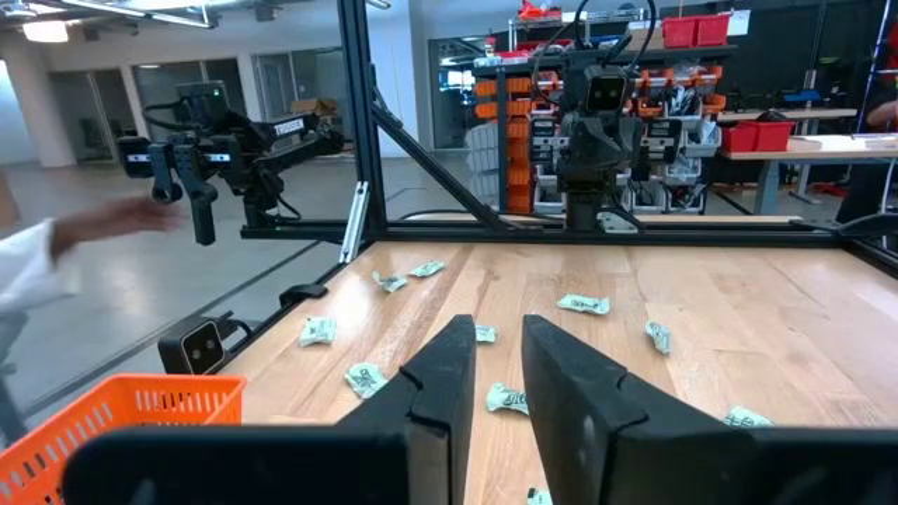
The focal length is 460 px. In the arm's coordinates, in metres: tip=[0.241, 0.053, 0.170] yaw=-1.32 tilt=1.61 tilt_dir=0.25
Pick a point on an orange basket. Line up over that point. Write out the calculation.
Orange basket: pixel (135, 399)
Where the gripper would land: below the picture
Gap right in the picture: about -0.246 m
Gap up in the picture: about 0.176 m
Picture right, in the arm's axes = (cos(yaw), sin(yaw)) = (cos(-1.32), sin(-1.32)) = (0.248, -0.969)
Picture up, in the arm's axes = (-sin(yaw), cos(yaw)) = (0.969, 0.248)
Move = gap right * picture right + gap up * picture up = -0.246 * (0.248, -0.969) + 0.176 * (0.969, 0.248) = (0.110, 0.282) m
New position = tip + move = (0.241, 0.053) + (0.110, 0.282) = (0.351, 0.335) m
Distance to move = sqrt(0.110^2 + 0.282^2) = 0.303 m
Lined up already (within 0.02 m)? 0.303 >= 0.02, so no
